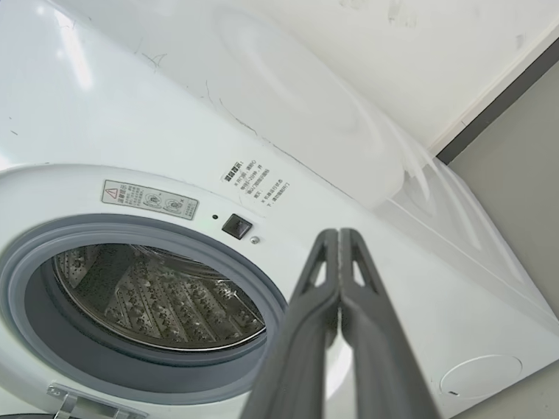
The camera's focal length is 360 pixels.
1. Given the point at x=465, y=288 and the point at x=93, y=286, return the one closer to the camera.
the point at x=465, y=288
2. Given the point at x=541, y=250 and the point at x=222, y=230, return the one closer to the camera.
the point at x=222, y=230
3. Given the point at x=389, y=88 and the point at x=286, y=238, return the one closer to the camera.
the point at x=286, y=238
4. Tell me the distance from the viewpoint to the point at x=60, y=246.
39 cm
